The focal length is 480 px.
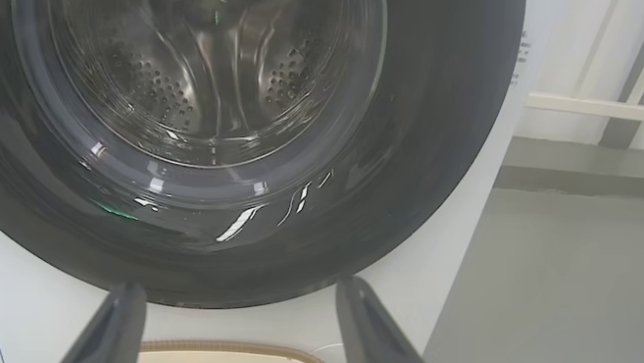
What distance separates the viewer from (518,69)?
45.0cm

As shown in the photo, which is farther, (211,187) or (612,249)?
(612,249)

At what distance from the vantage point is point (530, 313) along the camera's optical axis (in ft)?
2.986

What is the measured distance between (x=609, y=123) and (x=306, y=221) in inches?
56.72

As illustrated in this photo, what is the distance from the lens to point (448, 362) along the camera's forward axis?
763 mm

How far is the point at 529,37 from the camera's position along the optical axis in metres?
0.437

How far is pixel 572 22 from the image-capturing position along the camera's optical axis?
1309mm

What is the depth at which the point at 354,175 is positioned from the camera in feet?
1.458

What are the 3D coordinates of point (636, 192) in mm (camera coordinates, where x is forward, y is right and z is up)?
(1435, 843, -33)

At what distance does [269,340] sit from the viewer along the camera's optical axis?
56.5 cm

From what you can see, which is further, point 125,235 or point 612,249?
point 612,249

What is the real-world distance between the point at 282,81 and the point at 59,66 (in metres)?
0.197

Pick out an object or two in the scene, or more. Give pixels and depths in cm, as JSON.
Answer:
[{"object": "basket", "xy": [255, 354], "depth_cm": 54.8}, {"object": "door", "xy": [451, 110], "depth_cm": 40.8}]

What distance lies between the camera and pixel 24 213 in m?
0.395

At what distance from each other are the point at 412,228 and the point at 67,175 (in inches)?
12.21

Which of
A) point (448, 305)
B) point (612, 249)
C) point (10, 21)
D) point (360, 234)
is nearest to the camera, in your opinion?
point (10, 21)

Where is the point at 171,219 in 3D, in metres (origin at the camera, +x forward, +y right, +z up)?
(0.440, -0.141, -0.035)

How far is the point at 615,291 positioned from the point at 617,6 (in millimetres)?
721
